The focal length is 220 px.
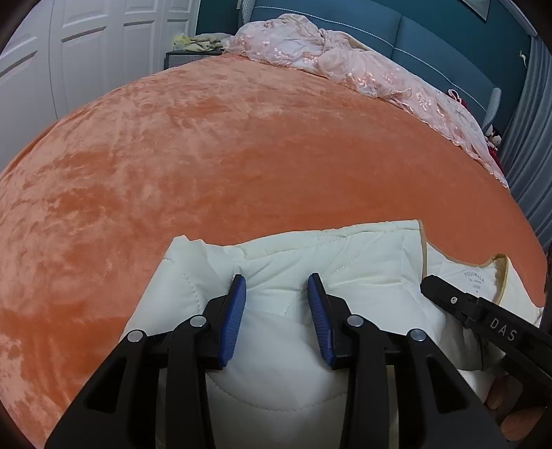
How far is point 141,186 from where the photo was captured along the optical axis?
0.15 metres

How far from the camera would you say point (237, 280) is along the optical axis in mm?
108

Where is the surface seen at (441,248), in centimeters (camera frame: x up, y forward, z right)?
(-2.6, 18.4, 18.0)

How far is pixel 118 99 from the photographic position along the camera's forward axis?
26.6cm

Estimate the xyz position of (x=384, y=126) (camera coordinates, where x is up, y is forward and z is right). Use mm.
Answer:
(231, 426, 256)

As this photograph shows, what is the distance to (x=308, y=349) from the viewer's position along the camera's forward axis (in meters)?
0.08

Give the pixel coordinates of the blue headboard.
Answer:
(433, 41)

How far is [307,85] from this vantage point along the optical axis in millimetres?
526

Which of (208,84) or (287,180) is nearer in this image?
(287,180)

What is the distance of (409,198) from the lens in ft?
0.75

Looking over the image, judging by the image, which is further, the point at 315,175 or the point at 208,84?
the point at 208,84

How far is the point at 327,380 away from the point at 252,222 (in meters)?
0.11

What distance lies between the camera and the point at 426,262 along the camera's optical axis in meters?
0.16

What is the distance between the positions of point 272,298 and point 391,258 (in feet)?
0.30

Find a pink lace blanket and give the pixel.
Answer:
[345, 66]

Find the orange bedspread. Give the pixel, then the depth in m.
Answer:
[205, 154], 0.197 m

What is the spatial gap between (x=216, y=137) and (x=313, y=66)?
0.78 metres

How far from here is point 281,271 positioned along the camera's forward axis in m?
0.13

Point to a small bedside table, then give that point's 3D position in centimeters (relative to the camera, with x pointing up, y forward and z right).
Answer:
(189, 56), at (106.0, 97.9, -54.3)

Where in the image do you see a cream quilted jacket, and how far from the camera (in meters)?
[310,264], 0.134 meters

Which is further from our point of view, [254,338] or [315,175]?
[315,175]

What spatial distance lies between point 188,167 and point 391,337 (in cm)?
19.3
